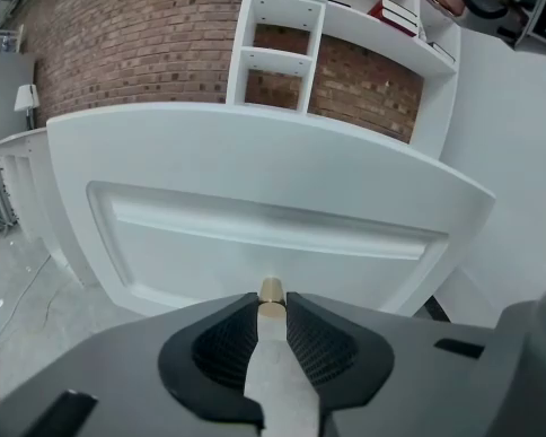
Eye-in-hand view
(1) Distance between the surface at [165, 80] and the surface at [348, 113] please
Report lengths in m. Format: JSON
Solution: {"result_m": 1.034}
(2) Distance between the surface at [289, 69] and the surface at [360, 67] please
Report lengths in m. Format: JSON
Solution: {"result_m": 0.447}
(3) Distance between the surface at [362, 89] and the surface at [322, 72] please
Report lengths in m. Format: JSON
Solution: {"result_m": 0.244}
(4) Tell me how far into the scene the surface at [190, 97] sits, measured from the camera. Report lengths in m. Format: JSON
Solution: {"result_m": 0.744}
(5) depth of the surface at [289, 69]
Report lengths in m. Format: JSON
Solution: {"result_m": 0.568}
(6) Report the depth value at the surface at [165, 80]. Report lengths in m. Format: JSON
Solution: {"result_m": 0.680}
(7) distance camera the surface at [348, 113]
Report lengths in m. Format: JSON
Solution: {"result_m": 0.791}
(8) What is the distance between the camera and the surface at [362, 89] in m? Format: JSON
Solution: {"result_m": 0.719}
